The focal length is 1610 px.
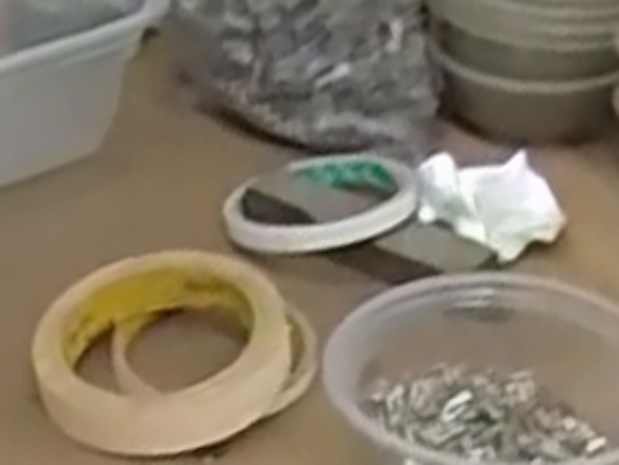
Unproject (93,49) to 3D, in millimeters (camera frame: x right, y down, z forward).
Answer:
(-98, -83, 733)

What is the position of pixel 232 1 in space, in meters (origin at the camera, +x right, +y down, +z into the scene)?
(-0.037, -0.109, 0.768)

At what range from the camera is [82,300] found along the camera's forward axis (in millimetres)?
640

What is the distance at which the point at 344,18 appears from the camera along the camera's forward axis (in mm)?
764

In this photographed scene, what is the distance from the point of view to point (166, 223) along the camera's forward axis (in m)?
0.777

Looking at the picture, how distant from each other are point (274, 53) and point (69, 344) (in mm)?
197

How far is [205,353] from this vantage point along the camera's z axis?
2.098 ft

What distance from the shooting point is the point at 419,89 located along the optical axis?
0.796 metres

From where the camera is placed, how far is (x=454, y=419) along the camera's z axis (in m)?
0.569

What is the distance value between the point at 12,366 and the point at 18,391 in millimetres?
16

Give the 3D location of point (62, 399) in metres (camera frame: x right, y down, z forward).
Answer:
(-0.093, 0.063, 0.599)

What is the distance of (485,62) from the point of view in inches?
30.90

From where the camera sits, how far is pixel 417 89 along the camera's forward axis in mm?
795

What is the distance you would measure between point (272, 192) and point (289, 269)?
78 millimetres

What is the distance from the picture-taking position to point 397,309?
1.932 feet

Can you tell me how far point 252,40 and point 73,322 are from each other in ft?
0.634
